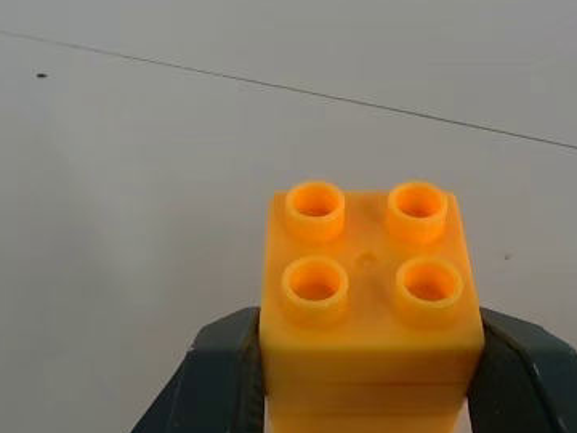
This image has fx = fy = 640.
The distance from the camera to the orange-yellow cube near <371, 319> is 8.6 cm.
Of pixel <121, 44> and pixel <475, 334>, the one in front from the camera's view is pixel <475, 334>.
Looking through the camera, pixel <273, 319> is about 8.6 cm away.
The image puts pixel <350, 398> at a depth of 9.3 cm.
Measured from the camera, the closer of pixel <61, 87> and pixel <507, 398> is pixel <507, 398>.
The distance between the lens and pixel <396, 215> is 9.2 cm.
